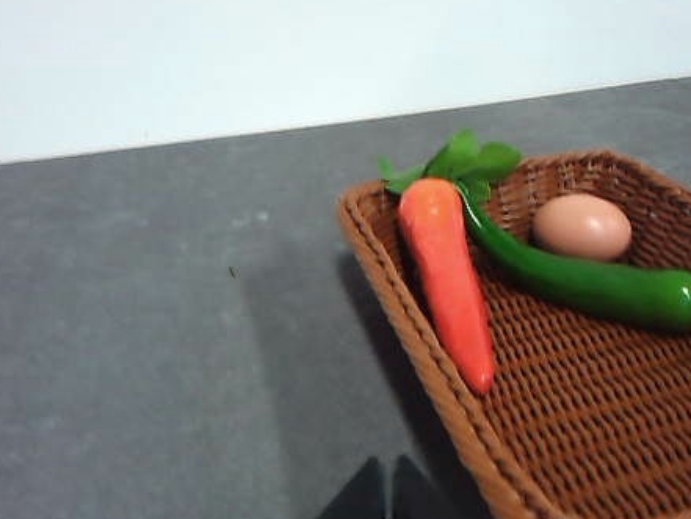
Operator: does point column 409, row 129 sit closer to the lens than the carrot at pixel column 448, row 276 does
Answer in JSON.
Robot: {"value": false}
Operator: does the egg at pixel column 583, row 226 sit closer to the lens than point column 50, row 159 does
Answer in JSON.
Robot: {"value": true}
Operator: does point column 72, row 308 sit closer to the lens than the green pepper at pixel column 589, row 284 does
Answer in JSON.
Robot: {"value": false}
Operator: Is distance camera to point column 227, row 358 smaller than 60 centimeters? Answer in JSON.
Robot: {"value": true}
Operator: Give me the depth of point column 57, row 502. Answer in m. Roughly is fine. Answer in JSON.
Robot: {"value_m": 0.32}
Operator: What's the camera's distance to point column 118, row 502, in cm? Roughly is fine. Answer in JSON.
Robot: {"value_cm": 32}
